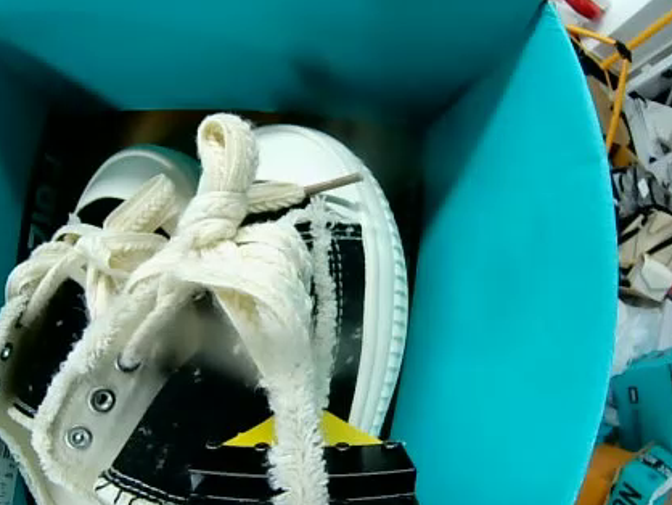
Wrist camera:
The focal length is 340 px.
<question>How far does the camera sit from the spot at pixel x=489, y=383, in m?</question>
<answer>0.117 m.</answer>
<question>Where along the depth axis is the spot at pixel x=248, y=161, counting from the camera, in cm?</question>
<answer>11.5 cm.</answer>
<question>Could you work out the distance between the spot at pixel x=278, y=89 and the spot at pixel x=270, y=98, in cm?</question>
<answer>1.3 cm.</answer>
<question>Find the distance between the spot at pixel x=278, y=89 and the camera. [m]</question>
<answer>0.191 m.</answer>
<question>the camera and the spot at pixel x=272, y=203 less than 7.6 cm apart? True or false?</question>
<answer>False.</answer>
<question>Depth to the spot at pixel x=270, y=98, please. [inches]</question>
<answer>7.9 in.</answer>
